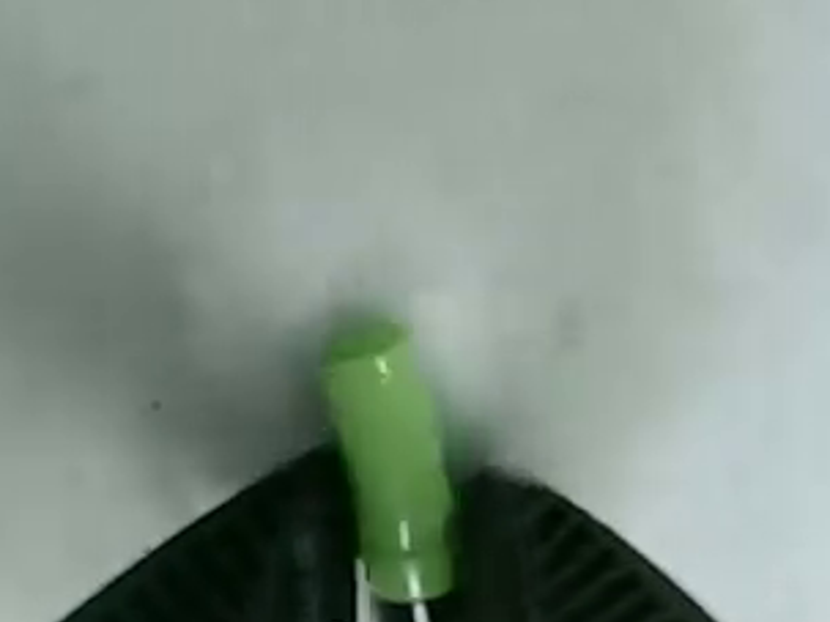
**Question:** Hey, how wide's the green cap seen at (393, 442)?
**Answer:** 1 centimetre

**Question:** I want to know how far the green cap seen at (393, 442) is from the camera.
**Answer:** 13 centimetres

